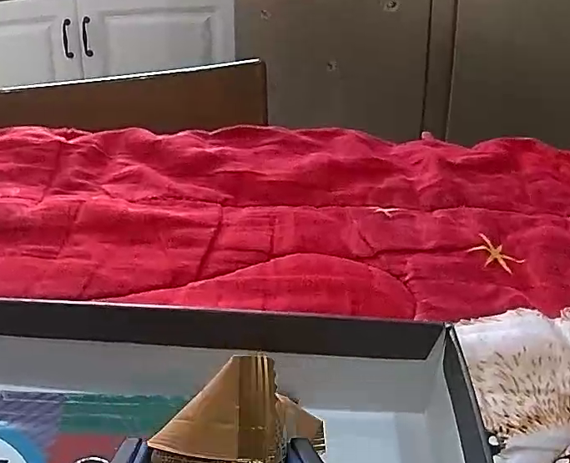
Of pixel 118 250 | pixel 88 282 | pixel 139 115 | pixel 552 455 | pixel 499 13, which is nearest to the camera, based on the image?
pixel 552 455

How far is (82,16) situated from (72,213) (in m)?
1.42

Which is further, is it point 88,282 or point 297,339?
point 88,282

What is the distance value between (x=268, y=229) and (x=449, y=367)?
0.540 feet

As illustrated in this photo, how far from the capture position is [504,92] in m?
1.24

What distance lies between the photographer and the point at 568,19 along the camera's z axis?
115.8 centimetres

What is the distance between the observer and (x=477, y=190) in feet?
1.28

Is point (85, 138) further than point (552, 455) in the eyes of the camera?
Yes

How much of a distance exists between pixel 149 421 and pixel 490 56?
119.2 centimetres

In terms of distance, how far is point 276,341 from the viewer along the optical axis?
0.21 m

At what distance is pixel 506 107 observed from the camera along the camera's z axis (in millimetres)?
1248

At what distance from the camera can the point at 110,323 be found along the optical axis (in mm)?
211

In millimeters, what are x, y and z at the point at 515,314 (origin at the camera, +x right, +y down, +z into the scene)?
(104, 35, 266)

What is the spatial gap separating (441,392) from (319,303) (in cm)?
9.3

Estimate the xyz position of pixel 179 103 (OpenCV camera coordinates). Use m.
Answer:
(-0.107, -0.135, 0.632)

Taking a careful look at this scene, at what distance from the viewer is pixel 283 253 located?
0.32 meters

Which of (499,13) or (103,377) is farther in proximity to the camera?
(499,13)

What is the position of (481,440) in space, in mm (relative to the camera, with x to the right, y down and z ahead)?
(56, 57, 161)

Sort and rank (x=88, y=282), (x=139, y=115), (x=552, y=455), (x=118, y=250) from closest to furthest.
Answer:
(x=552, y=455)
(x=88, y=282)
(x=118, y=250)
(x=139, y=115)

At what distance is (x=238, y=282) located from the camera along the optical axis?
29.2 cm

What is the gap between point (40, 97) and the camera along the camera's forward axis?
0.64m

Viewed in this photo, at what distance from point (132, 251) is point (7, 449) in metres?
0.14

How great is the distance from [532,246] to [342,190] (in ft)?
0.40
